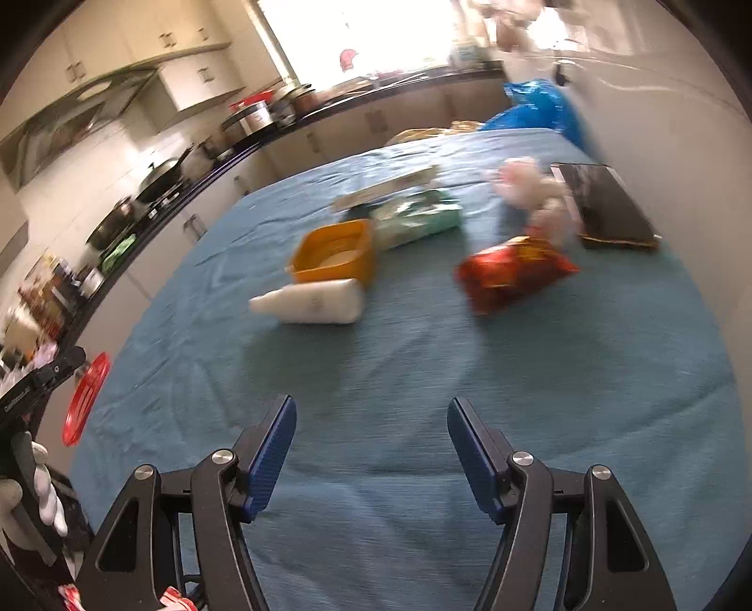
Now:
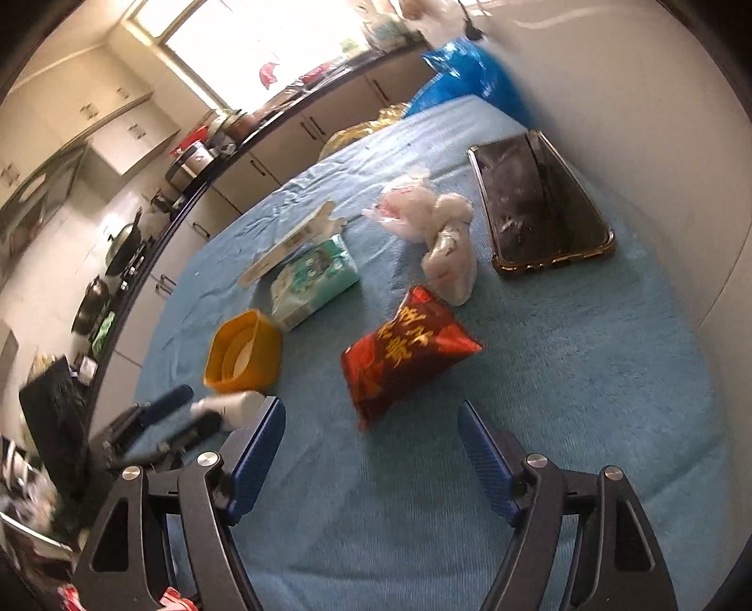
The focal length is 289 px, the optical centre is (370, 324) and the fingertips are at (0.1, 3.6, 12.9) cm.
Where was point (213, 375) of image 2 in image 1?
[300, 265]
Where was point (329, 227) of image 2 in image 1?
[432, 184]
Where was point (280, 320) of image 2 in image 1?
[385, 236]
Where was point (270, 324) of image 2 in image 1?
[374, 237]
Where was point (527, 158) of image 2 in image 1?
[599, 179]
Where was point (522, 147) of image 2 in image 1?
[596, 172]
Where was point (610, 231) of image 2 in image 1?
[657, 235]
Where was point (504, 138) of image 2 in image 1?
[581, 164]
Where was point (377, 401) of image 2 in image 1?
[502, 296]
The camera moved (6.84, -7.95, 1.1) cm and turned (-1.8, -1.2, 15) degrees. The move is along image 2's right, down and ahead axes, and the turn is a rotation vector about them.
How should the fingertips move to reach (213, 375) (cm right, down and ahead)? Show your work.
Match in image 1: (300, 265)
Lens distortion: too large to triangulate
Depth ≈ 21.8 cm
Right of the camera ≈ -13.4 cm
Down from the camera ≈ 4.4 cm
Offset = (right, down, depth) − fingertips = (-13.4, 4.4, 21.8) − (0.1, 3.6, 12.9) = (-13.5, 0.8, 8.9) cm
Between the fingers? no
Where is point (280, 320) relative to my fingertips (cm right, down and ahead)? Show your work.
Match in image 1: (385, 236)
Lens distortion: small
Without the rotation = (385, 236) rotated by (1.8, 1.2, -15) degrees = (366, 224)
Parallax in y = 224 − 320 = -96 px
Pixels from centre = 224 − 324 = -100 px
Depth = (focal length × move down − pixels from centre × move ahead) / parallax = (289 × (-7.95) − (-100) × 1.1) / (-96) = (-2297.55 − (-110)) / (-96) = -2187.55 / (-96) = 22.8 cm
Right of the camera ≈ -7.4 cm
Down from the camera ≈ -0.3 cm
Offset = (right, down, depth) − fingertips = (-7.4, -0.3, 22.8) − (0.1, 3.6, 12.9) = (-7.5, -3.9, 9.9) cm
Between the fingers? no
